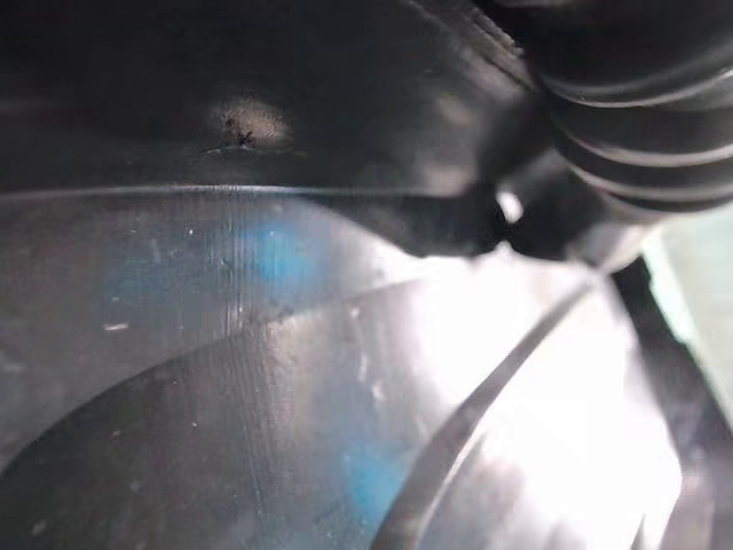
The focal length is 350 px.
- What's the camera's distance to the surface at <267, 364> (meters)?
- I'd say 0.074 meters.
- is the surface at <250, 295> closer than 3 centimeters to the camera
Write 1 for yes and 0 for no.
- 0
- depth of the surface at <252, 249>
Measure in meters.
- Its depth is about 0.075 meters.
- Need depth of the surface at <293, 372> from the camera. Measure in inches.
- It's roughly 3.0 inches from the lens.
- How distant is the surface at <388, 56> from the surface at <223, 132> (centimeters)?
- They're about 3.3 centimeters apart.
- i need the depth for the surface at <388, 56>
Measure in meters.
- 0.057 meters from the camera.
